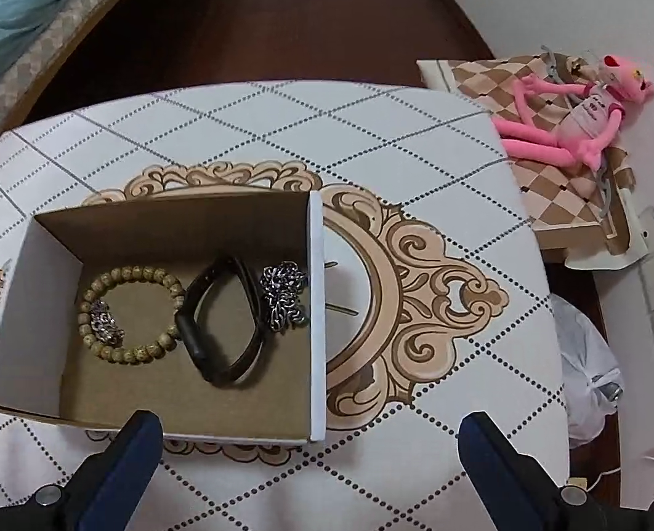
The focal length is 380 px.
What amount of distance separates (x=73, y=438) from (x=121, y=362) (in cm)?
6.4

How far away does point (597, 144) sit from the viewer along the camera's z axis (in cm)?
48.4

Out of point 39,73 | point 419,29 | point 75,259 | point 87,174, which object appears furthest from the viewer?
point 419,29

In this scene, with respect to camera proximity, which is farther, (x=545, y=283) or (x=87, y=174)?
(x=87, y=174)

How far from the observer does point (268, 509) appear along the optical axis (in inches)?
7.05

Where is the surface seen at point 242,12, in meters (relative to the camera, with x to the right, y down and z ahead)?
(-0.320, -1.034, 1.258)

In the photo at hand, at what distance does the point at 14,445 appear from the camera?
0.179 meters

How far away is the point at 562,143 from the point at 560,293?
0.302m

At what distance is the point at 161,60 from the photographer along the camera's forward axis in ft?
3.594

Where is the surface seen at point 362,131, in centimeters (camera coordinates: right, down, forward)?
(3.0, -11.4, 30.8)

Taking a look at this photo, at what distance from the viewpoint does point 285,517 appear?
0.178 m

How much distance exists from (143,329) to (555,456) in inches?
11.27

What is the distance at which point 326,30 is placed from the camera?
3.880 ft

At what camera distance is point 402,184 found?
28.4 centimetres

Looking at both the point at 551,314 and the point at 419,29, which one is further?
the point at 419,29

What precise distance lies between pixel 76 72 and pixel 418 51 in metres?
1.269

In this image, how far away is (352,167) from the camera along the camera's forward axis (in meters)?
0.289
